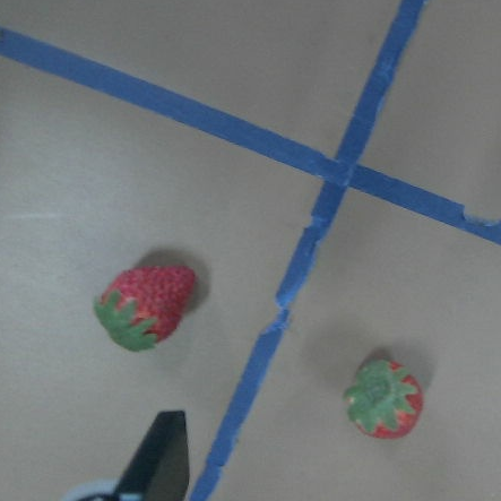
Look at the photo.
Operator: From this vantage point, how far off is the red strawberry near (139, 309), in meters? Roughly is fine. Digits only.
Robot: 0.19
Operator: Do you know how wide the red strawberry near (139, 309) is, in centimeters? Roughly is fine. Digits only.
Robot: 4
